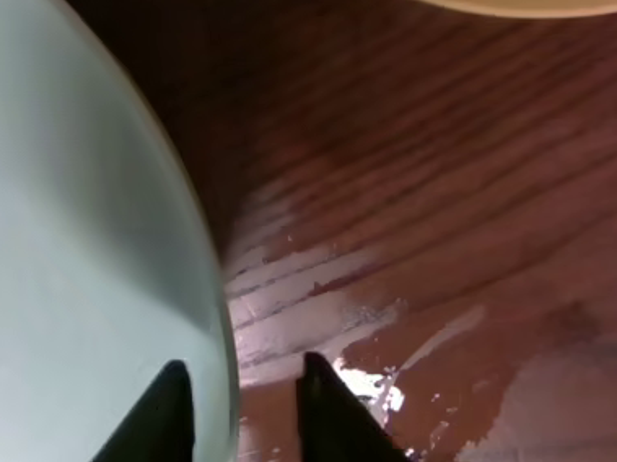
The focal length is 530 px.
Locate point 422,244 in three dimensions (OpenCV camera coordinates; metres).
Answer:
(0.030, 0.004, 0.149)

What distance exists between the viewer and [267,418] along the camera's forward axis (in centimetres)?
16.4

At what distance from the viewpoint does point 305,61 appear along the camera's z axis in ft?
0.430

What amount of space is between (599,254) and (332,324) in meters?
0.074

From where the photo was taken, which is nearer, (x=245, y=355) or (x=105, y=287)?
(x=105, y=287)

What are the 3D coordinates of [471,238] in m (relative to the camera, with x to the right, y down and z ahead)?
(0.043, 0.002, 0.150)

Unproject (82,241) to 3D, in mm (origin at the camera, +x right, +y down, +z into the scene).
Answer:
(-59, 3, 130)

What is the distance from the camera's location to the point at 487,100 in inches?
5.45

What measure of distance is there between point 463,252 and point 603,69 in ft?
0.184

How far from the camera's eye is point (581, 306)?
0.160 meters

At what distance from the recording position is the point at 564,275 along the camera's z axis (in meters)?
0.156

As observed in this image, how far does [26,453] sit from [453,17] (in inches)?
6.60

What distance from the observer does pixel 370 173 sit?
14.2 centimetres

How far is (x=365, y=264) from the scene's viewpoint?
0.150 meters

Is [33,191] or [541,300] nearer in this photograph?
[33,191]

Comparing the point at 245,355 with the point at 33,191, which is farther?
the point at 245,355

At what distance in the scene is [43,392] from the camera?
144mm

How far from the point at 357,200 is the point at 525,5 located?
58 millimetres

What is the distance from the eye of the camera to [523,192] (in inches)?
5.79

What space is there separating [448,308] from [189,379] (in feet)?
0.293

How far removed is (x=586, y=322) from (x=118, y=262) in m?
0.131
